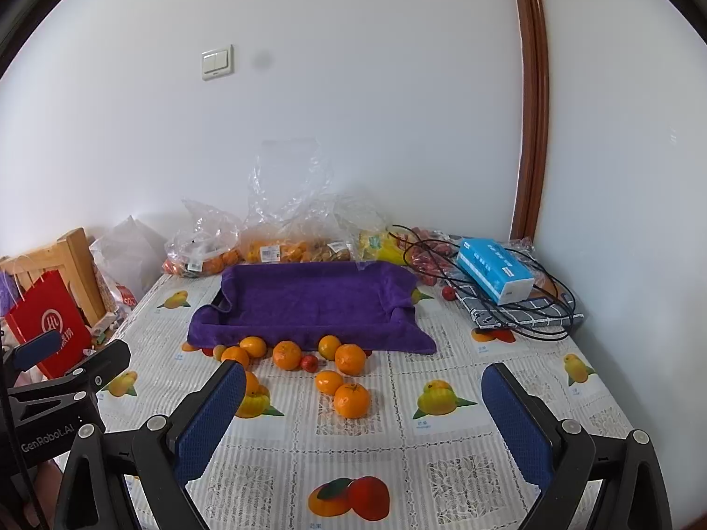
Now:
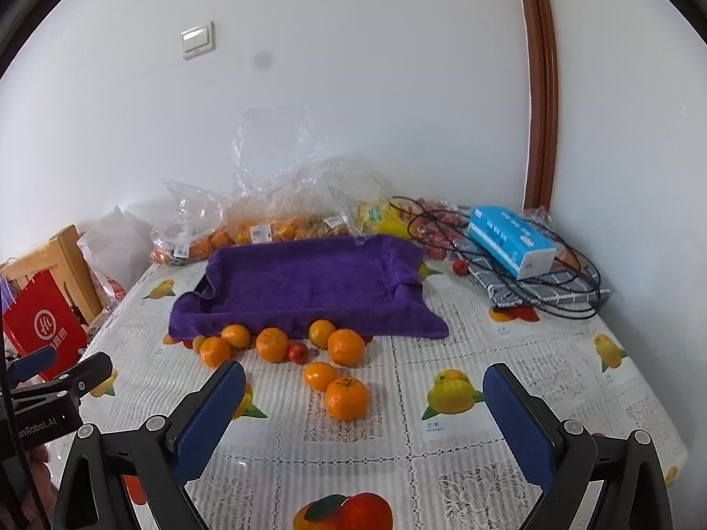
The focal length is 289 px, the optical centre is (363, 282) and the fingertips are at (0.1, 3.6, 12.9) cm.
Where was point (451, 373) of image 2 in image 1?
[438, 383]
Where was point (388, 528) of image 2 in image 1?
[386, 505]
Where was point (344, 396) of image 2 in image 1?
[352, 398]
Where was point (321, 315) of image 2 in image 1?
[329, 332]
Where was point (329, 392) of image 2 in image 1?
[338, 395]
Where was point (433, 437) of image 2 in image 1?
[422, 432]
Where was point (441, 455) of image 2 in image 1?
[428, 447]
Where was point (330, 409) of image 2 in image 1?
[339, 409]
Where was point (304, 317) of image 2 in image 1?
[314, 333]
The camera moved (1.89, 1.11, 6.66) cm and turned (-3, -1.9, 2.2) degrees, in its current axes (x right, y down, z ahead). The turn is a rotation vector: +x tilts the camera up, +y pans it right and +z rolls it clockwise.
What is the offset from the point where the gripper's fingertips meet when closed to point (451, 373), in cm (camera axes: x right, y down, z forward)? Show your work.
Match in image 1: (438, 383)
Lens distortion: small
With the camera's turn undone = (438, 383) rotated by (3, 1.9, -2.2) degrees = (451, 364)
Disparity in y = 364 − 373 = -9 px, too small to triangulate
Depth by eye ≈ 30.3 cm
Right of the camera ≈ 9.9 cm
Down from the camera ≈ 10.3 cm
From the fingertips = (right, down, depth) − fingertips = (9.9, 10.3, 30.3) − (0.1, 3.6, 12.9) = (9.8, 6.7, 17.4) cm
Between the fingers? no
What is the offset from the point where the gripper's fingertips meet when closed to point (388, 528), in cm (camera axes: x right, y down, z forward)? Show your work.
Match in image 1: (386, 505)
Lens distortion: too large to triangulate
Depth by eye ≈ 17.0 cm
Right of the camera ≈ 2.0 cm
Down from the camera ≈ 20.0 cm
From the fingertips = (right, down, depth) − fingertips = (2.0, 20.0, 17.0) − (0.1, 3.6, 12.9) = (1.9, 16.4, 4.1) cm
Between the fingers? no
